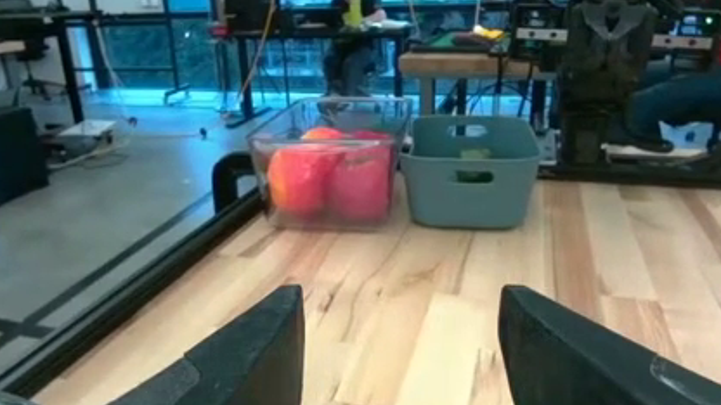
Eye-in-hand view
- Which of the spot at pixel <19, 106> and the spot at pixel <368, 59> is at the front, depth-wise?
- The spot at pixel <19, 106>.
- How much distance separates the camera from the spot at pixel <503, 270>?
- About 50.1 cm.
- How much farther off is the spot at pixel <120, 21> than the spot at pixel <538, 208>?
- About 424.1 cm.
